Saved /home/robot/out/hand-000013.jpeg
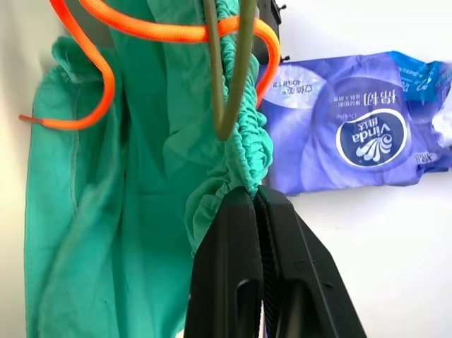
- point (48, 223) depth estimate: 18.1 centimeters.
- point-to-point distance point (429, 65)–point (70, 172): 64.4 centimeters.
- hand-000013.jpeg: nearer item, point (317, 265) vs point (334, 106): Point (317, 265).
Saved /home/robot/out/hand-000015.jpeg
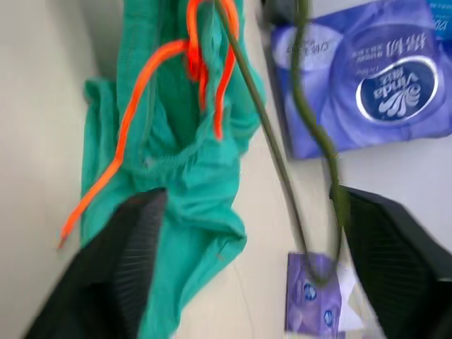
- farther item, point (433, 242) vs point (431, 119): Point (431, 119).
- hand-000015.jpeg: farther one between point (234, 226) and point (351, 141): Point (351, 141).
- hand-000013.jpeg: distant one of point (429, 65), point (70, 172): Point (429, 65).
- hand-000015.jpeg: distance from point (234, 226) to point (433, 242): 19.1 centimeters.
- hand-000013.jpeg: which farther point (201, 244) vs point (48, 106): Point (48, 106).
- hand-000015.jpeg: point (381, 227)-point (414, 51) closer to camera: Point (381, 227).
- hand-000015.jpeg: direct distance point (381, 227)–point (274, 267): 38.4 centimeters.
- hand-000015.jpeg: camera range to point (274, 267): 43.1 centimeters.
